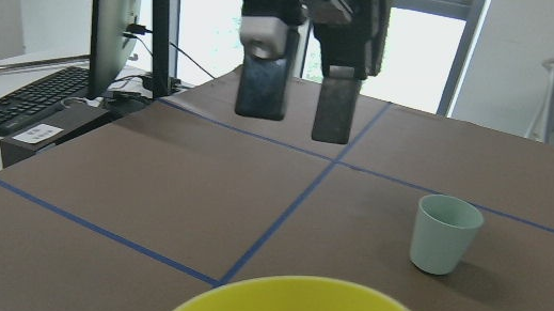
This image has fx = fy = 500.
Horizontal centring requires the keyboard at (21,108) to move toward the right.
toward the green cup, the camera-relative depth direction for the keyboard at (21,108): closer
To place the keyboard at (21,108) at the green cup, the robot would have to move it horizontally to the right in the image.
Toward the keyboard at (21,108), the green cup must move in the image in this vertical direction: up.
